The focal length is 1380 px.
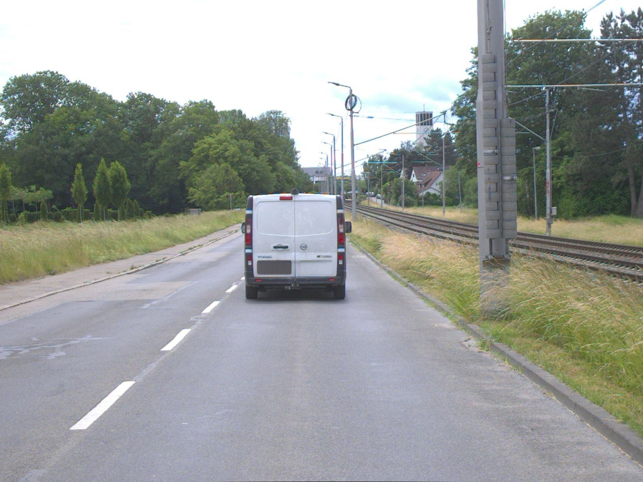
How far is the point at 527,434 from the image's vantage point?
10.00 metres

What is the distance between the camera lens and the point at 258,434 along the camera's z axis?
10019mm

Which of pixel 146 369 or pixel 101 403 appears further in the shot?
pixel 146 369

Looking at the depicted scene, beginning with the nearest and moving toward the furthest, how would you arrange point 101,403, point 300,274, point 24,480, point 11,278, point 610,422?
1. point 24,480
2. point 610,422
3. point 101,403
4. point 300,274
5. point 11,278

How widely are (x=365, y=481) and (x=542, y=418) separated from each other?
9.71 ft

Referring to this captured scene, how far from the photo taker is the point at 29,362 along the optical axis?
50.8ft

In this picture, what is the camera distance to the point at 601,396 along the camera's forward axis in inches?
438

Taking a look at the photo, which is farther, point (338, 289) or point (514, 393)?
point (338, 289)

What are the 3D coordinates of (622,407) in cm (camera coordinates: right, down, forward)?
(227, 125, 1038)

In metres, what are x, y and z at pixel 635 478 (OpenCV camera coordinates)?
(1.88, 1.41, 8.21)

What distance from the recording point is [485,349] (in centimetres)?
1635

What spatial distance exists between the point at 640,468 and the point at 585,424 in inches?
71.4

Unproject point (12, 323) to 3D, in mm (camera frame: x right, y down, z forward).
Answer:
(-4898, 1292, 21841)

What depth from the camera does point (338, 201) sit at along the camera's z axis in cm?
2409

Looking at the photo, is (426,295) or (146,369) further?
(426,295)

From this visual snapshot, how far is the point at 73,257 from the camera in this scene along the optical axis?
41.6 m

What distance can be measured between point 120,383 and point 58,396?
897 millimetres

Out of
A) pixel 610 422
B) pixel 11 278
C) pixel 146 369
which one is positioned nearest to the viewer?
pixel 610 422

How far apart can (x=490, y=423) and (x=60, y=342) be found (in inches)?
343

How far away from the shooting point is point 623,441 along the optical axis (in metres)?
9.16

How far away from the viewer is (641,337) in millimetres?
10155

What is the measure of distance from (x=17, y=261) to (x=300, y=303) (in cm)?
1088

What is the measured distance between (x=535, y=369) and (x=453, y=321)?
7218mm
